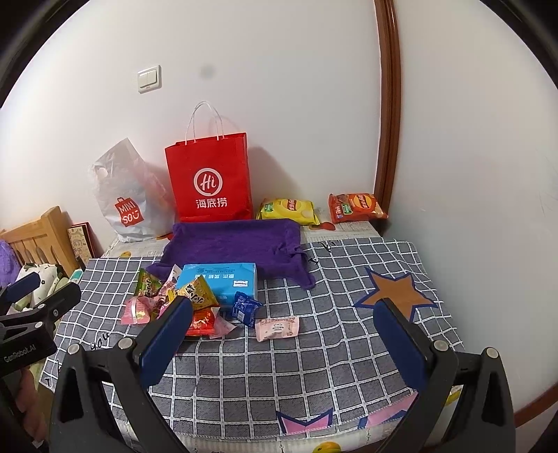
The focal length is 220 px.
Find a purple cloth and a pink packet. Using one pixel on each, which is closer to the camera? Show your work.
Purple cloth: at (270, 244), depth ≈ 56.6 cm
Pink packet: at (276, 328), depth ≈ 34.0 cm
Depths: 34.0 < 56.6
Closer: pink packet
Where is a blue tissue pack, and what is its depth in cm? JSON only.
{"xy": [225, 279], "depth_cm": 38.1}
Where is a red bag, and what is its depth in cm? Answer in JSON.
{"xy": [208, 170], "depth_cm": 54.4}
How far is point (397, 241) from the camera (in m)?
0.570
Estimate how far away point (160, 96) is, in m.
0.498
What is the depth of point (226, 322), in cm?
35.2
